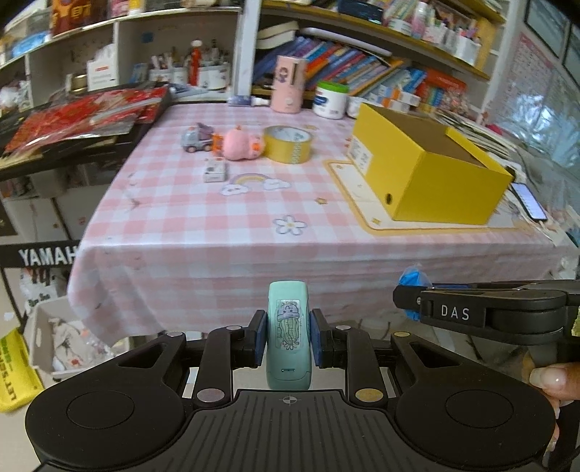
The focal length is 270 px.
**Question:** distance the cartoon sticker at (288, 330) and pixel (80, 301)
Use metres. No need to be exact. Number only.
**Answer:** 0.34

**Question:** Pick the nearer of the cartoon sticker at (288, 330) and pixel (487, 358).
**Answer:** cartoon sticker at (288, 330)

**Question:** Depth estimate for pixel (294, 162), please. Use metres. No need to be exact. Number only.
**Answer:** 0.46

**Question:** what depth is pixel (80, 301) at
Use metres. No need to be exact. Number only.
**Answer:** 0.30

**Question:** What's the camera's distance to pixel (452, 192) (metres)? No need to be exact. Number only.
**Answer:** 0.36

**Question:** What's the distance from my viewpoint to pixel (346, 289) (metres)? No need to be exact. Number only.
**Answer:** 0.40

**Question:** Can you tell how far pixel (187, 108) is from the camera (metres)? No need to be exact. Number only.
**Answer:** 0.64

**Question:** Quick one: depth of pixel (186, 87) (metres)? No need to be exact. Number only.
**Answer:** 0.74

